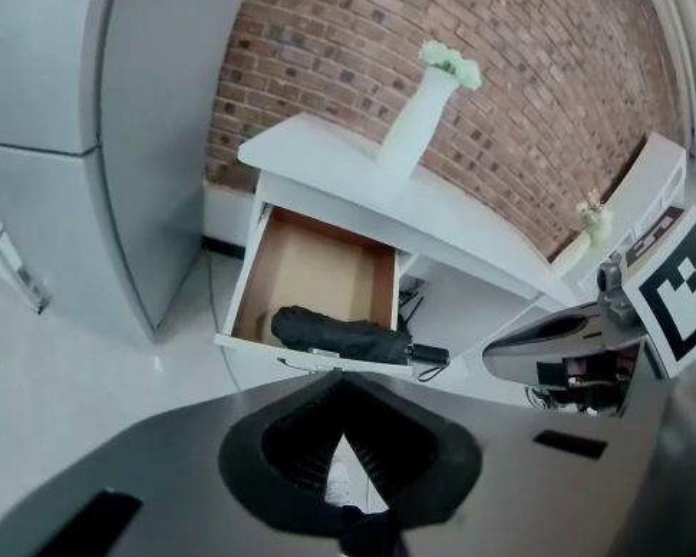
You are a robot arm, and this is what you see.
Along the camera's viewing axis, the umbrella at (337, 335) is 36 centimetres out.
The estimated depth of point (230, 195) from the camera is 80 centimetres.
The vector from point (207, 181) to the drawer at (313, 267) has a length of 72 centimetres.
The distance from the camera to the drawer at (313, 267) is 49 centimetres.
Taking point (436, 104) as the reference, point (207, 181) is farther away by 43 centimetres.
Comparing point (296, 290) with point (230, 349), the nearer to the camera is point (296, 290).
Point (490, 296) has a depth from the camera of 76 centimetres.
